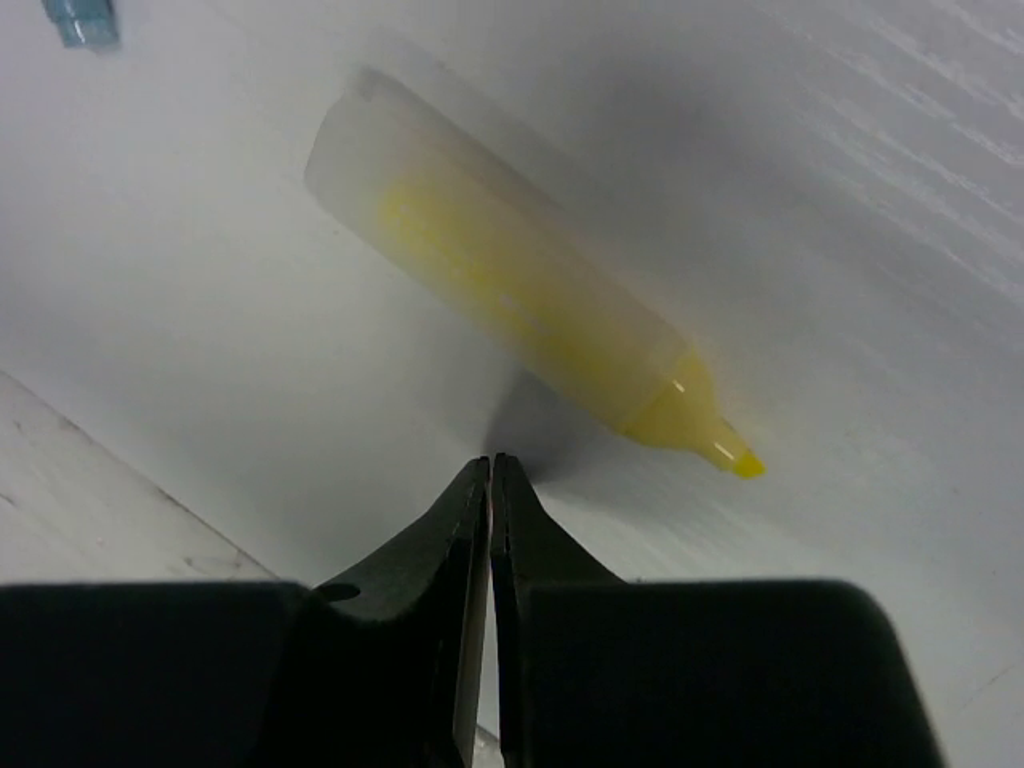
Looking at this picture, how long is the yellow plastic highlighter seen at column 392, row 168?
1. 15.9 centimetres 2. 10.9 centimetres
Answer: 2
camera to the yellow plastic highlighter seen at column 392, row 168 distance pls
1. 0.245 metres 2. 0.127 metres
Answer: 2
